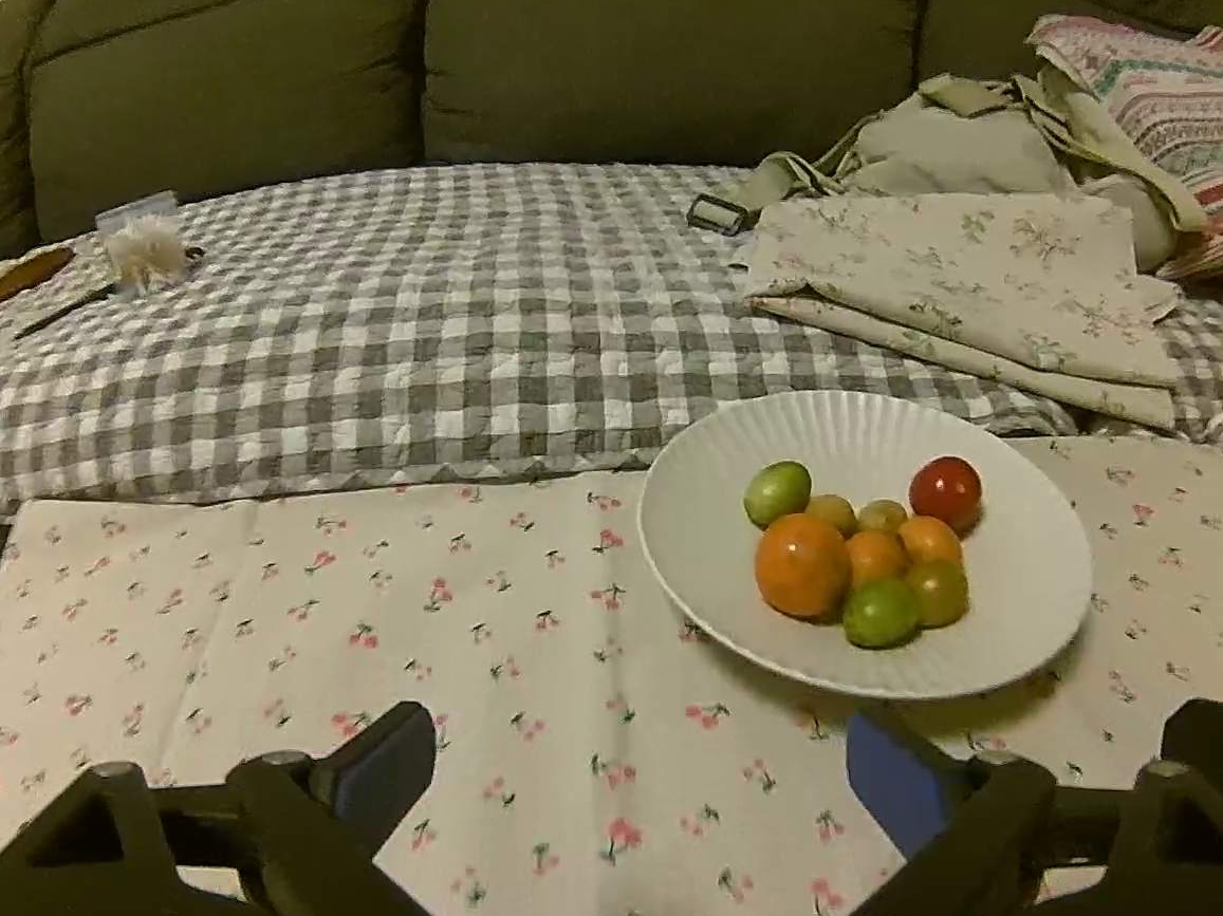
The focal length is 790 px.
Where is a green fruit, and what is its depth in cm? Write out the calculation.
Location: (777, 490)
Edges: (744, 507), (809, 477)
Size in pixels = √((809 − 744)² + (507 − 477)²) = 72 px
True size ≈ 3.5 cm
Distance = focal length × true size ÷ size in pixels = 790 × 3.5 ÷ 72 = 38.4 cm
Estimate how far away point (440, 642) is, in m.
0.343
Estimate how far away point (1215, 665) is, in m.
0.306
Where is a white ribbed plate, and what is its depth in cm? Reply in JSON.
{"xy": [865, 447], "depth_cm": 41.2}
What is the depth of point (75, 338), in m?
0.455
